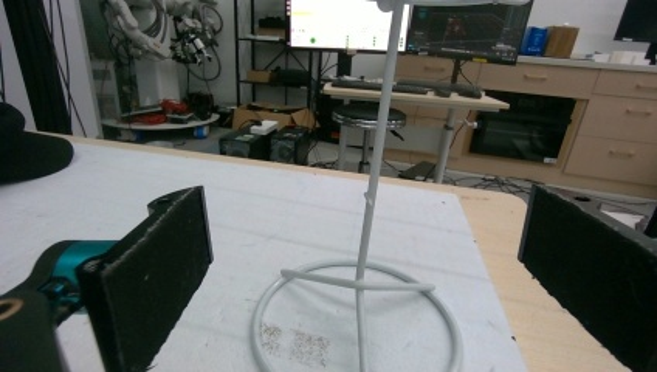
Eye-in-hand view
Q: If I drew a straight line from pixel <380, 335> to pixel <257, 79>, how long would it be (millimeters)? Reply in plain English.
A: The estimated distance from pixel <257, 79> to pixel <380, 335> is 3186 mm.
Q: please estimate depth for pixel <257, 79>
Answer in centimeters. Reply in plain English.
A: Pixel <257, 79> appears at a camera distance of 313.3 cm.
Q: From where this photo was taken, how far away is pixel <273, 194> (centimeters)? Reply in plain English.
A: The camera sees pixel <273, 194> at a depth of 40.8 cm.
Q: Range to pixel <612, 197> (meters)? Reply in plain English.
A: The distance between the lens and pixel <612, 197> is 2.287 m.
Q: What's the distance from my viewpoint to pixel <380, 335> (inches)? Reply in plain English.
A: From where the picture was taken, pixel <380, 335> is about 8.5 in away.
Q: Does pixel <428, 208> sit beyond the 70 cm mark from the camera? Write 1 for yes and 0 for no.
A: 0
